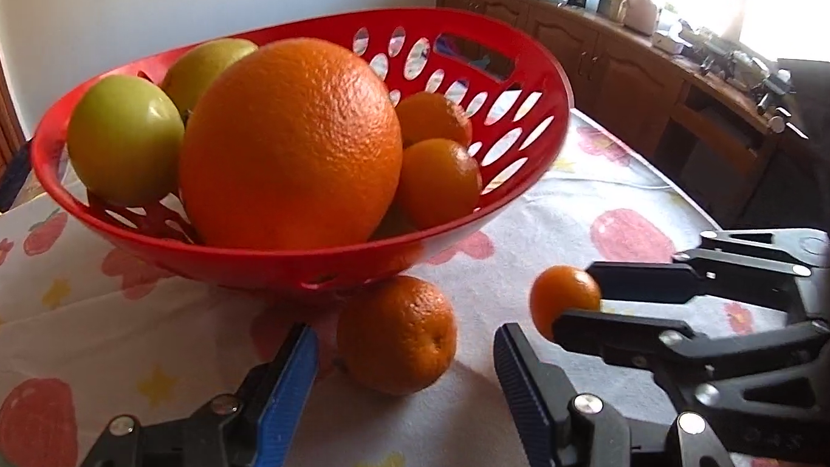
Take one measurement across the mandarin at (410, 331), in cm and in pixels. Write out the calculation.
Physical size ~ 4.5 cm
Edges: (340, 360), (454, 314)
Apparent size = sqrt((454 - 340)**2 + (360 - 314)**2) = 123 px
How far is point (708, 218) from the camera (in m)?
0.243
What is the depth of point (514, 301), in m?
0.182
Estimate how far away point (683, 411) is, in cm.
7.5
